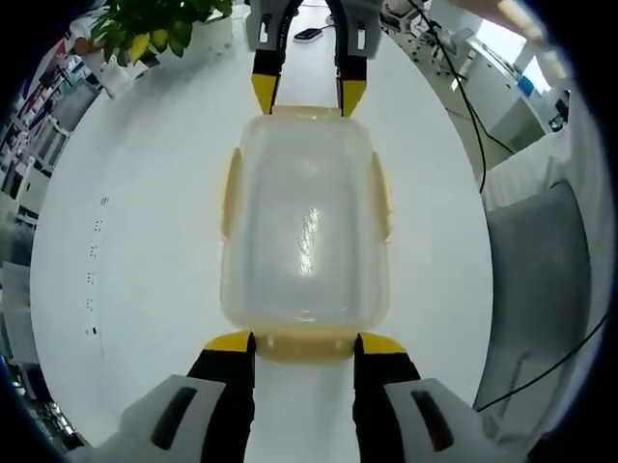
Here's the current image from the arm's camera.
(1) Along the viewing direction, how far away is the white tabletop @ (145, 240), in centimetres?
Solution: 19.6 centimetres.
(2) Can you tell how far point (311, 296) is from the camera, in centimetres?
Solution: 16.6 centimetres.
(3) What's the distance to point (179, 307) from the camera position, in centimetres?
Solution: 18.0 centimetres.
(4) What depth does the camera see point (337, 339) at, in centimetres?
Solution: 10.5 centimetres.
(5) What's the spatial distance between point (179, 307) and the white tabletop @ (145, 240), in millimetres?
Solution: 96 millimetres.
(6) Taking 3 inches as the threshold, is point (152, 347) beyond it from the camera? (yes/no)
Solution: Yes.
